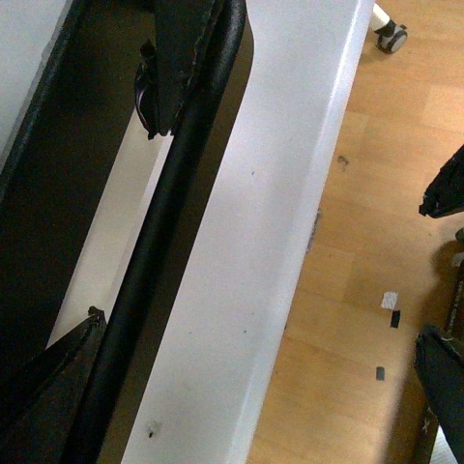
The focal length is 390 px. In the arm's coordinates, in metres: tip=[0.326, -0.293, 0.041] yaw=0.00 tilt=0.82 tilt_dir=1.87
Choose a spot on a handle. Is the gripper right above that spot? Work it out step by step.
Handle: pixel (164, 227)
Where the gripper would land: (329, 335)
Error right in the image ≈ -0.012 m
Error up in the image ≈ 0.017 m
Image right, in the arm's axes = (cos(yaw), sin(yaw)) = (cos(0.00), sin(0.00)) = (1.000, 0.000)
Image up, in the arm's axes = (-sin(yaw), cos(yaw)) = (0.000, 1.000)
Move = error right * image right + error up * image up = -0.012 * (1.000, 0.000) + 0.017 * (0.000, 1.000) = (-0.012, 0.017) m
Target = tip + move = (0.326, -0.293) + (-0.012, 0.017) = (0.314, -0.276) m
Length of the move = sqrt((-0.012)^2 + 0.017^2) = 0.021 m
Lined up (within 0.02 m)? 0.021 >= 0.02, so no
